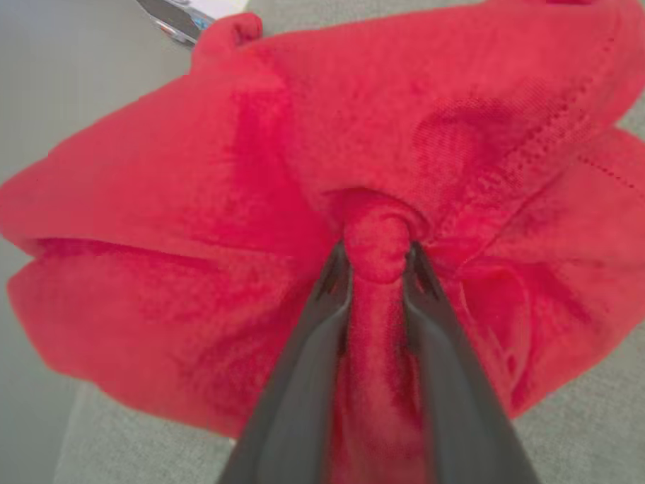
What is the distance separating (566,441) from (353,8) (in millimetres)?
209

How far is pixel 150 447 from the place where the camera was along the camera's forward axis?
0.160m

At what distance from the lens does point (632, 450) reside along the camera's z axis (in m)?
0.108

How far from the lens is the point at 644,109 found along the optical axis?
11.9 centimetres

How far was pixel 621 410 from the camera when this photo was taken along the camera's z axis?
110 mm

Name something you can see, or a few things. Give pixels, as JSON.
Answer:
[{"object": "garment", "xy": [449, 126]}]

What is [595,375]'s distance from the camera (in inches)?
4.46

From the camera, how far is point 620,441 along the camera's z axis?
10.9cm

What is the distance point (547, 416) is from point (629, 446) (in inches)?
1.16

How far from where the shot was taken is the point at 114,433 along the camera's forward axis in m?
0.168

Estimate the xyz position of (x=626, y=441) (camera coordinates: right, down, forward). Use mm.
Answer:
(107, 71, 108)

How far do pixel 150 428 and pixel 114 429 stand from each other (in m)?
0.021

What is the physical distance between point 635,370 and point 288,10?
226 millimetres

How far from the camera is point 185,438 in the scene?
0.154 m

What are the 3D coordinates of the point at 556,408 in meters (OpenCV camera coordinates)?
(0.084, 0.061, 0.116)
